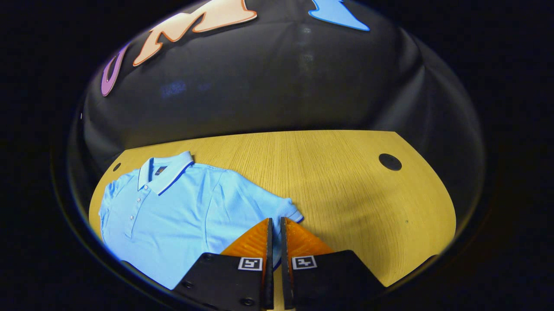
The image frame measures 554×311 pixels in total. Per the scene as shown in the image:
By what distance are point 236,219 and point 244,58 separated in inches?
13.20

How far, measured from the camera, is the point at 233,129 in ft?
1.14

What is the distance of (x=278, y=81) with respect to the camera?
0.853 feet

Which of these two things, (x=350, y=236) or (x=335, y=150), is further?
(x=335, y=150)

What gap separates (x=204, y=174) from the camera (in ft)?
0.76

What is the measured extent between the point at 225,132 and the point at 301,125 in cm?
20.6

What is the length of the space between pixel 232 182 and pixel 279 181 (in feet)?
0.24

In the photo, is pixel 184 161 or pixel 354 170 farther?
pixel 184 161

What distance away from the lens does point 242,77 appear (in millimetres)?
245

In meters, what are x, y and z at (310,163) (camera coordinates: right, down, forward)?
(0.058, 0.009, 0.240)

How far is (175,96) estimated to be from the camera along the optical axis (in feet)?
0.82

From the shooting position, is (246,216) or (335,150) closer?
(246,216)

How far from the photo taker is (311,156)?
0.840 feet

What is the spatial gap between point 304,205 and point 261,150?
0.514ft

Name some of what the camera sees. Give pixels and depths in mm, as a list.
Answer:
- shirt (181, 203): 169 mm

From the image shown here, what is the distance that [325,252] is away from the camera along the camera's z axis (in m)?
0.07

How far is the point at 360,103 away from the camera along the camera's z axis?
293mm

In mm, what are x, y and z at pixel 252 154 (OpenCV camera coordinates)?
(-50, -10, 270)
